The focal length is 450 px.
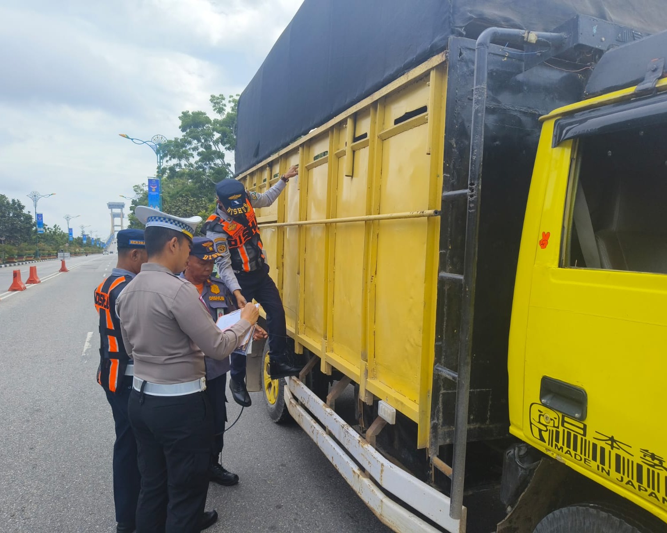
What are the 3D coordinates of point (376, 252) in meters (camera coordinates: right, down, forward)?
(0.23, -0.08, 2.47)

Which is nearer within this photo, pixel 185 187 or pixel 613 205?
pixel 613 205

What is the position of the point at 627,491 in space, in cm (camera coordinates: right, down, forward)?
(88, 68, 136)

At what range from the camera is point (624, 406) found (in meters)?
1.35

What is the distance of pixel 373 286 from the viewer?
249 cm

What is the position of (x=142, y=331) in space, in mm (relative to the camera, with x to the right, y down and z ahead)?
(-952, 325, 2260)

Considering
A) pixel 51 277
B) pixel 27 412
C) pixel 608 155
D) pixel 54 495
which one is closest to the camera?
pixel 608 155

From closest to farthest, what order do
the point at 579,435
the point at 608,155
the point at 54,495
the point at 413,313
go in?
the point at 579,435 < the point at 608,155 < the point at 413,313 < the point at 54,495

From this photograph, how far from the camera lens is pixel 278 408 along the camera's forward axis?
4387mm

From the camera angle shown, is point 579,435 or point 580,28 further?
point 580,28

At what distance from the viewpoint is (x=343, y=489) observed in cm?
348

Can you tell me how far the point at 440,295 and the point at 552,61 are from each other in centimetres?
115

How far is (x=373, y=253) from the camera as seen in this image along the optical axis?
2.49 metres

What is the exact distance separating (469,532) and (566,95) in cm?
247

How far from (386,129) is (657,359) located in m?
1.65

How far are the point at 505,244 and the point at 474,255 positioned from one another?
341 mm

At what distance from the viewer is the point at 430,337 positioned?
2.00m

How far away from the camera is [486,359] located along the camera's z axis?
1959mm

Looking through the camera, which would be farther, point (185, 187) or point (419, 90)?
point (185, 187)

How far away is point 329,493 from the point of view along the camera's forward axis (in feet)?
11.2

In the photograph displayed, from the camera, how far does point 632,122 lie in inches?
55.8

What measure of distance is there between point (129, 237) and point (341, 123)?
1.57 metres

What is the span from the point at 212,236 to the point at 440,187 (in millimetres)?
2278
